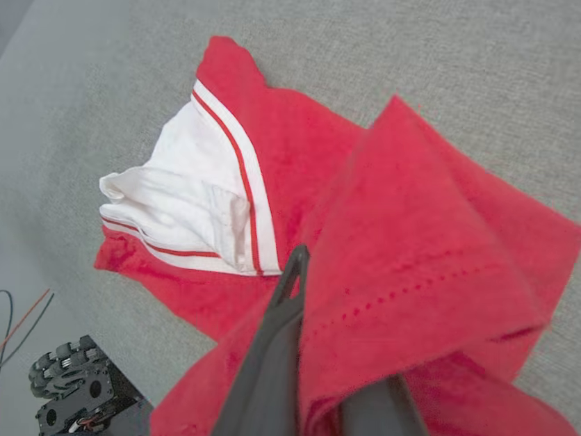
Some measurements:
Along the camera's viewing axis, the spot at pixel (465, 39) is 193 millimetres out.
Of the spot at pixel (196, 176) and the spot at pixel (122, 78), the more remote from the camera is the spot at pixel (122, 78).
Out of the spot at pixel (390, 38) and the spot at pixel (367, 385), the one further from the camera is the spot at pixel (390, 38).
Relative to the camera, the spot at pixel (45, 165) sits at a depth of 357 millimetres.
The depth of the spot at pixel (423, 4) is 210 millimetres.
